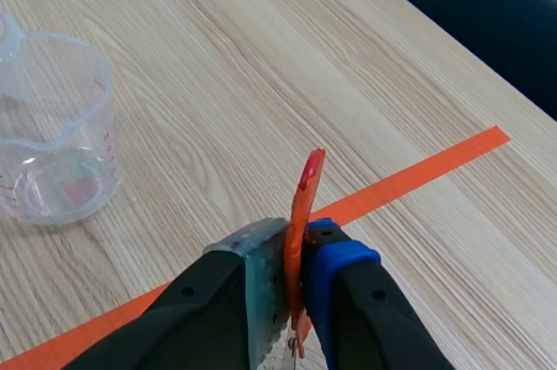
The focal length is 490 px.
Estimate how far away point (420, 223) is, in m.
0.358
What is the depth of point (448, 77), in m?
0.471
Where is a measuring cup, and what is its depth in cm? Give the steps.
Position in the image: (27, 93)
Endpoints: (29, 31), (29, 221)
Apparent size = 221 − 31 = 190 px
Actual size ≈ 11.1 cm
Depth = focal length × actual size / apparent size = 490 × 11.1 / 190 = 28.6 cm
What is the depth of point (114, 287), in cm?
28.8
